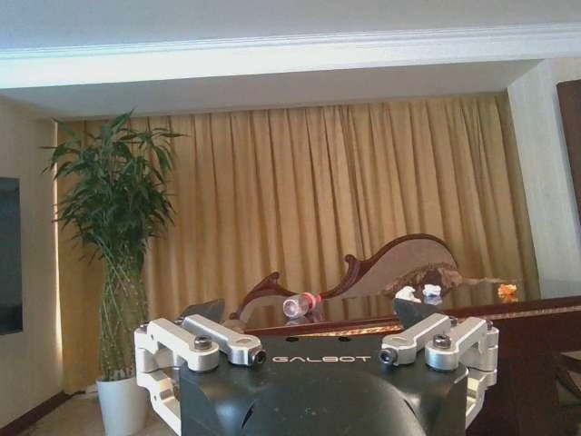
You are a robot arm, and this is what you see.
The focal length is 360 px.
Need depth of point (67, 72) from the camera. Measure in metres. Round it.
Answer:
2.35 m
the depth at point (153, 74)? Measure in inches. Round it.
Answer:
94 in
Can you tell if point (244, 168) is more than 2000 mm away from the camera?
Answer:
Yes
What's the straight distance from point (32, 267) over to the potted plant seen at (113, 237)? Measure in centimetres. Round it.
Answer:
91 cm
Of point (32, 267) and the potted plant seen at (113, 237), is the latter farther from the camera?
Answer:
No
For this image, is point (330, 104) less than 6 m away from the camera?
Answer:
Yes
